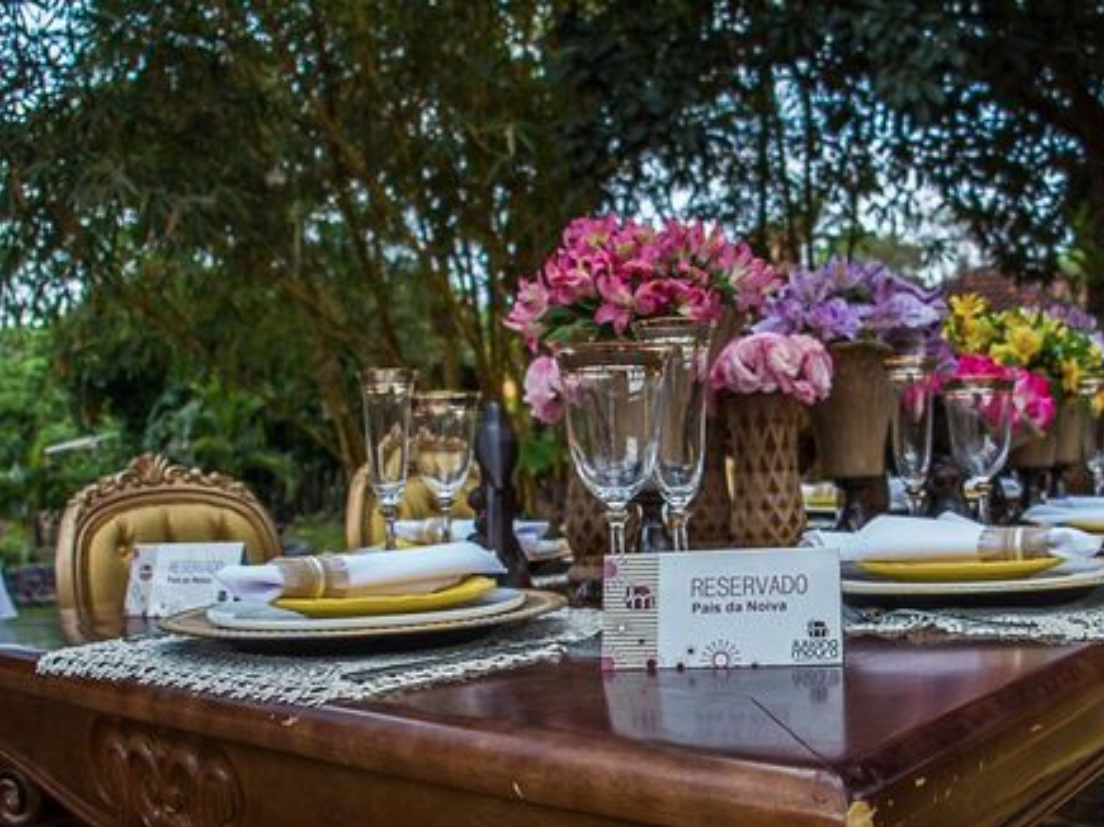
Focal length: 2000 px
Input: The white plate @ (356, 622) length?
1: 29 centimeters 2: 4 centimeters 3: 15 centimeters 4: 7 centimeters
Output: 1: 29 centimeters
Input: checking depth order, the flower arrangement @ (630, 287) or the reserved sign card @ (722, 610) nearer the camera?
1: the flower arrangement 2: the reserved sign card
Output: 2: the reserved sign card
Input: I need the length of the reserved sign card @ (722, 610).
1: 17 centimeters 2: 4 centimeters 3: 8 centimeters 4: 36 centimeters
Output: 1: 17 centimeters
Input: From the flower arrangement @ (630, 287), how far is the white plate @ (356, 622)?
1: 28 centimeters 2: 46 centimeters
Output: 2: 46 centimeters
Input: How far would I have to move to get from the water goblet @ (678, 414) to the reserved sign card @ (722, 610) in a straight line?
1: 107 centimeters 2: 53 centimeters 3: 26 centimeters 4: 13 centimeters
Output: 3: 26 centimeters
